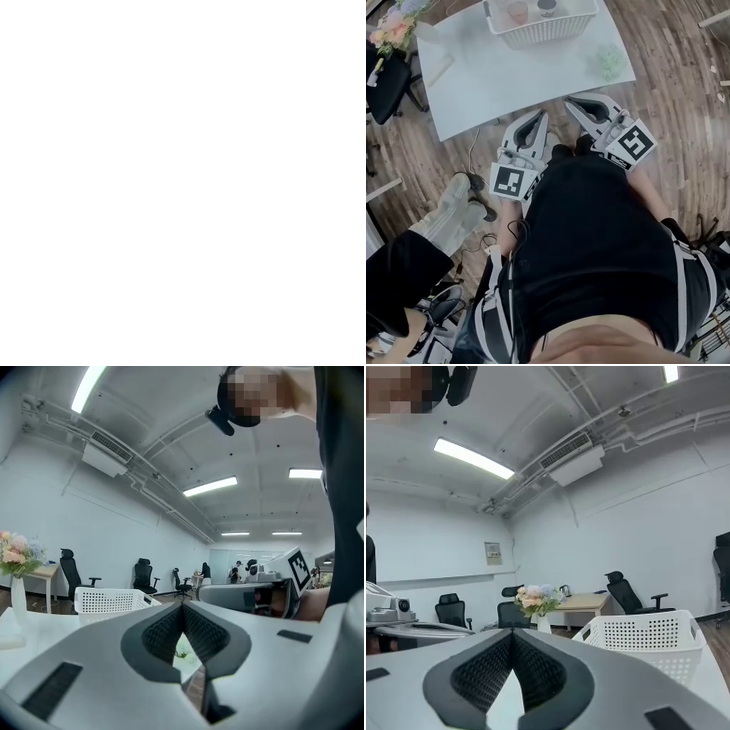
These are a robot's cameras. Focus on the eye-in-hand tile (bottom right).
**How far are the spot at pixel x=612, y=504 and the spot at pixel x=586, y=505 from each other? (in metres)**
The estimated distance from the spot at pixel x=586, y=505 to the spot at pixel x=612, y=504 is 0.500m.

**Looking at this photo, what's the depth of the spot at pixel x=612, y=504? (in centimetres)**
The z-distance from the camera to the spot at pixel x=612, y=504 is 259.1cm.

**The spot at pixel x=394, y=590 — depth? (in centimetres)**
From the viewpoint of this photo, the spot at pixel x=394, y=590 is 128.4cm away.

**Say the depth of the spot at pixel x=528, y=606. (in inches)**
In this image, the depth of the spot at pixel x=528, y=606 is roughly 26.8in.

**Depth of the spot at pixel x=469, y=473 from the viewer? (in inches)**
Seen from the camera, the spot at pixel x=469, y=473 lies at a depth of 88.9in.

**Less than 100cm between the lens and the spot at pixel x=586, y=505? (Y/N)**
N

